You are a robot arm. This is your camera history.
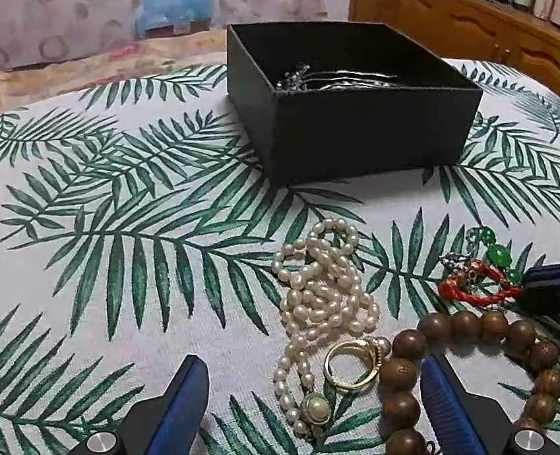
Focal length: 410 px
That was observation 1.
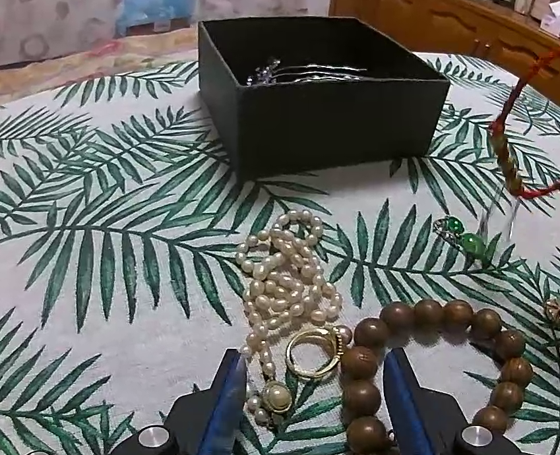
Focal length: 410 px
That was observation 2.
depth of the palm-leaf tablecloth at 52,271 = 16.9 cm
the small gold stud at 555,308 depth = 16.4 cm
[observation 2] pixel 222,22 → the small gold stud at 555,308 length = 27.9 cm
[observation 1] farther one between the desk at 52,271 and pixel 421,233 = pixel 421,233
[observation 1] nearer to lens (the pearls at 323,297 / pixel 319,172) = the pearls at 323,297
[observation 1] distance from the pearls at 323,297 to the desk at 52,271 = 12.8 cm
